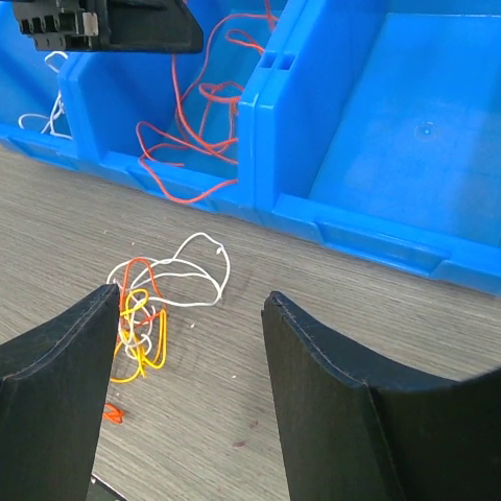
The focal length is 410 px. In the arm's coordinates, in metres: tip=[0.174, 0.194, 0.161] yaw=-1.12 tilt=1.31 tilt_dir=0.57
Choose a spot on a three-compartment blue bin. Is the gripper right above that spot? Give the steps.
Three-compartment blue bin: at (384, 117)
Spot straight below the gripper: (277, 359)
Offset right in the picture: about 0.095 m
Offset up in the picture: about 0.175 m
Picture right, in the arm's axes = (cos(yaw), sin(yaw)) = (cos(-1.12), sin(-1.12)) = (0.436, -0.900)
Picture up, in the arm's axes = (-sin(yaw), cos(yaw)) = (0.900, 0.436)
Move = offset right * picture right + offset up * picture up = 0.095 * (0.436, -0.900) + 0.175 * (0.900, 0.436) = (0.199, -0.009) m
New position = tip + move = (0.174, 0.194) + (0.199, -0.009) = (0.373, 0.185) m
Length of the move = sqrt(0.199^2 + (-0.009)^2) = 0.199 m
Lined up (within 0.02 m)? 0.199 >= 0.02, so no
